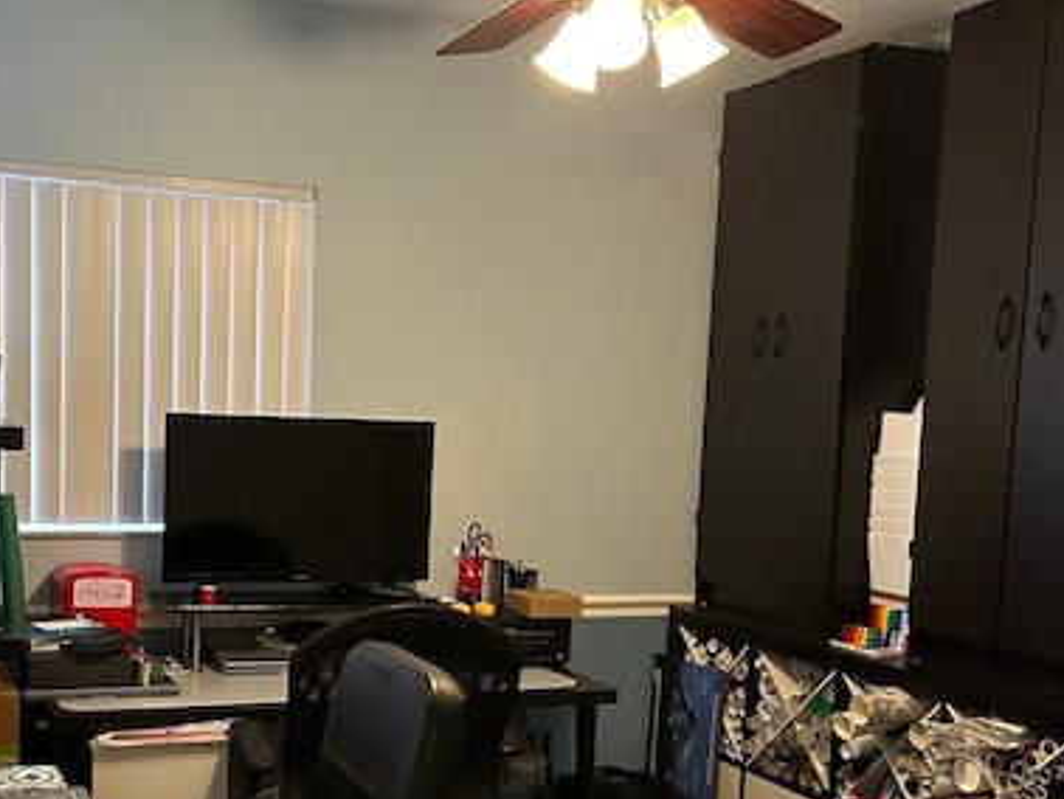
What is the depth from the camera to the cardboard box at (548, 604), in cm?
356.8
